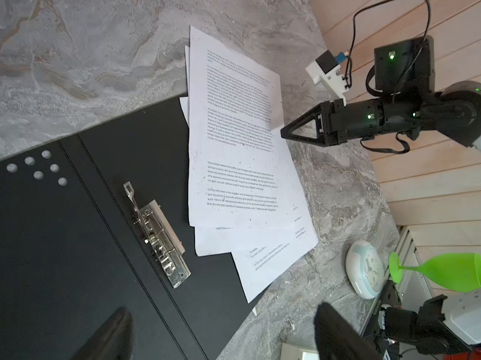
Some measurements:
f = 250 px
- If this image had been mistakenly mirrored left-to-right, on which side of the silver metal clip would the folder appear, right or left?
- right
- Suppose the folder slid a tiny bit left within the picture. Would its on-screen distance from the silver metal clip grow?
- yes
